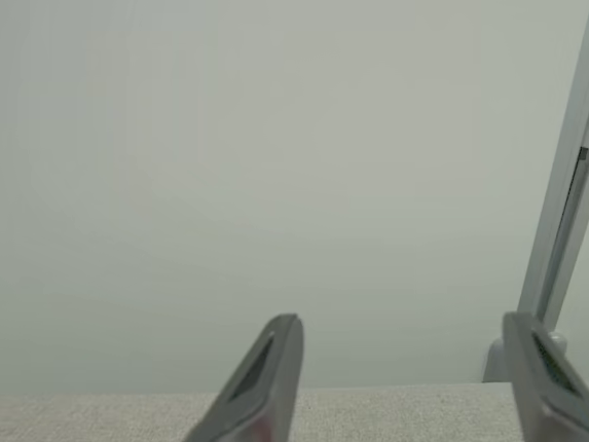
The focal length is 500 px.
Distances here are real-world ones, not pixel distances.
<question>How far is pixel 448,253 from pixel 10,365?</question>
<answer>It comes to 20.1 inches.</answer>
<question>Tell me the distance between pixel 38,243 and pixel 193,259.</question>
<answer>roughly 5.8 inches</answer>
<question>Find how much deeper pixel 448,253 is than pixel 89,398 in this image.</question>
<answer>Depth difference is 8.9 inches.</answer>
